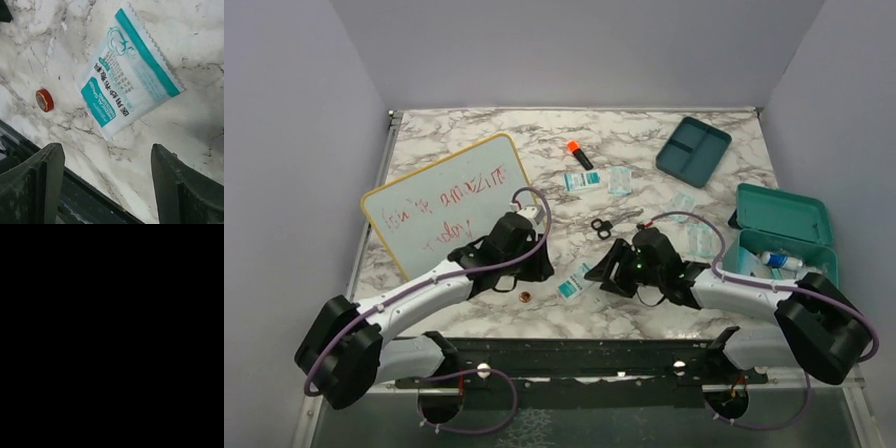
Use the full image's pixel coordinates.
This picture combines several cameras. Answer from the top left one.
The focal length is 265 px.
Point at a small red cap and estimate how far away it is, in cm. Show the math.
Position in the image: (43, 100)
Edges: (39, 89), (49, 111)
Apparent span = √((49 - 39)² + (111 - 89)²) = 24 px
True span ≈ 2.6 cm
Depth = focal length × true span / apparent span = 265 × 2.6 / 24 = 28.7 cm
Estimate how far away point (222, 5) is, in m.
0.111
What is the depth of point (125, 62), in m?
0.170
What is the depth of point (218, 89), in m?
0.129
